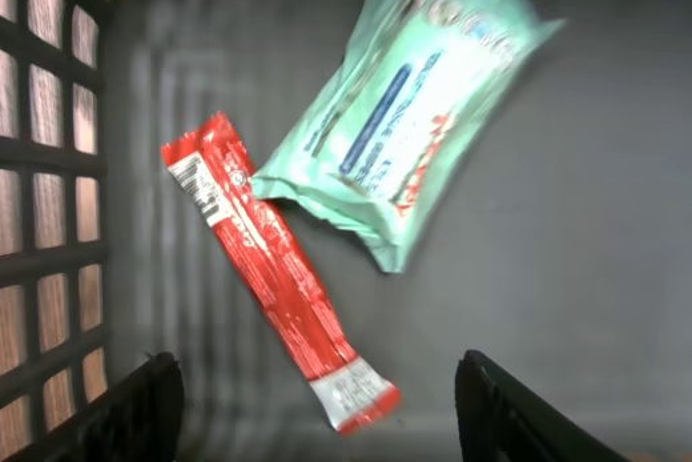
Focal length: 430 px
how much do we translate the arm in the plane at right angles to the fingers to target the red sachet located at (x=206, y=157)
left 5.3 cm and up 1.1 cm
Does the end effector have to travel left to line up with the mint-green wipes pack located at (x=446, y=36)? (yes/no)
no
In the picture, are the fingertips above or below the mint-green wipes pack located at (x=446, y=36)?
below
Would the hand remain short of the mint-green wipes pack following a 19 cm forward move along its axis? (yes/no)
no
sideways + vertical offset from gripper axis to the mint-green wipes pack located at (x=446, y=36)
right 5.6 cm and up 6.2 cm
